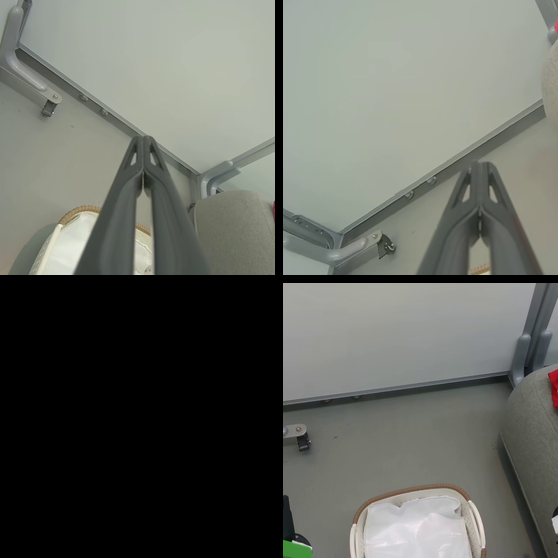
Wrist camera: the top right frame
- Quick one: depth of the spot at <331, 16> in centimeters? Roughly is fine.
- About 63 cm
- Quick one: depth of the spot at <356, 26> in centimeters? Roughly is fine.
- About 64 cm
- Quick one: depth of the spot at <350, 217> in centimeters? Roughly is fine.
- About 98 cm
- Quick one: depth of the spot at <515, 37> in centimeters? Roughly is fine.
- About 63 cm
- Quick one: depth of the spot at <394, 153> in centimeters? Roughly is fine.
- About 82 cm
- Quick one: depth of the spot at <499, 86> in centimeters? Roughly is fine.
- About 70 cm
- From this vantage point, how far off is the spot at <290, 68> in centimeters? Roughly is fine.
- About 69 cm
